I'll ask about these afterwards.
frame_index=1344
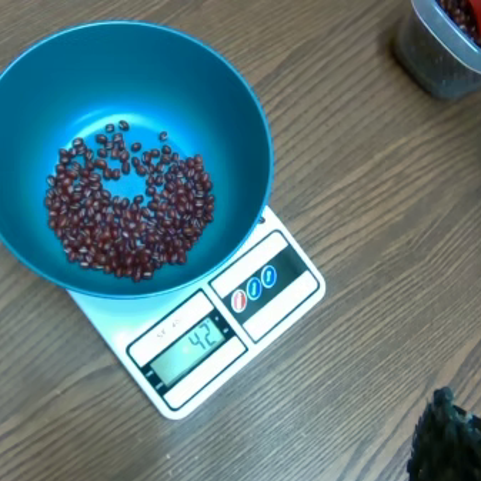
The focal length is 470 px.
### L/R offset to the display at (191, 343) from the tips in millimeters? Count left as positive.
9

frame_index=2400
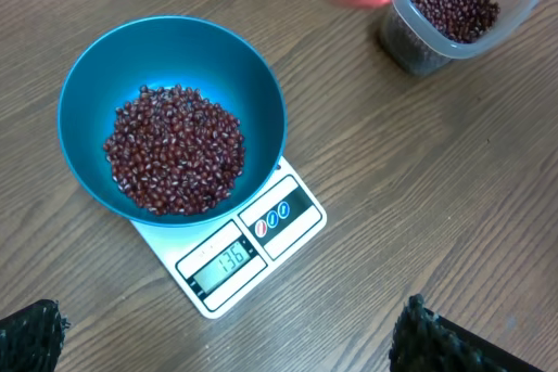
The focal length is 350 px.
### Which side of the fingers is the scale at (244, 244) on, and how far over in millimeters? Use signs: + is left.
-9

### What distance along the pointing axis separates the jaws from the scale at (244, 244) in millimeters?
203

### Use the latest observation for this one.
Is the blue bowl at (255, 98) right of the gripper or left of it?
right

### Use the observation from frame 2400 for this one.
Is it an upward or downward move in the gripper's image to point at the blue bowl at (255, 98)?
up

